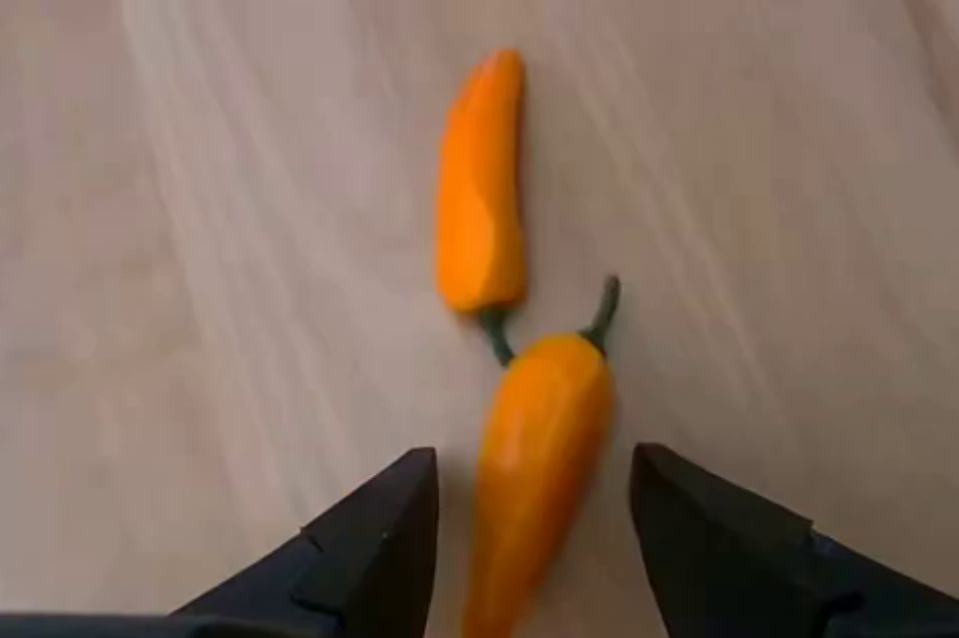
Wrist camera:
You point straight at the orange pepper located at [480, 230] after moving 1.1 centimetres to the left and 4.0 centimetres up.
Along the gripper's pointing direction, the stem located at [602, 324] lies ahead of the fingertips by 1.3 centimetres.
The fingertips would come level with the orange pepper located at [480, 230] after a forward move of 1.5 centimetres.
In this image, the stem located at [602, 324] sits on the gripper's right.
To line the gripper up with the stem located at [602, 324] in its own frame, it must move 2.4 centimetres up.
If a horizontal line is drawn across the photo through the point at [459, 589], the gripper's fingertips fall above it.
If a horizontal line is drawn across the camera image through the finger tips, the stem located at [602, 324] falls above it.
